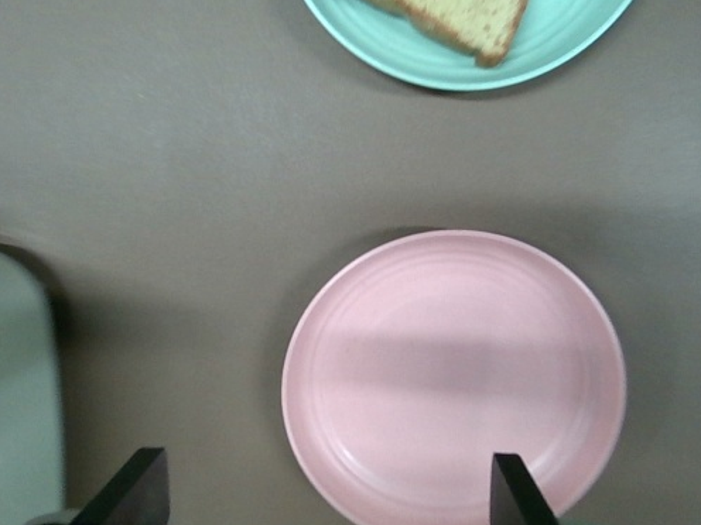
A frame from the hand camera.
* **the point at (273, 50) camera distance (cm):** 31.1
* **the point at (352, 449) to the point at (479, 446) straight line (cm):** 8.1
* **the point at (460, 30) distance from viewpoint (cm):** 28.2
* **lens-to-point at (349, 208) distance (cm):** 32.4
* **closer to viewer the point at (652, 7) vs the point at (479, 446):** point at (652, 7)
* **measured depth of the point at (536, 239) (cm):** 32.1
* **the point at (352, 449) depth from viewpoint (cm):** 34.6
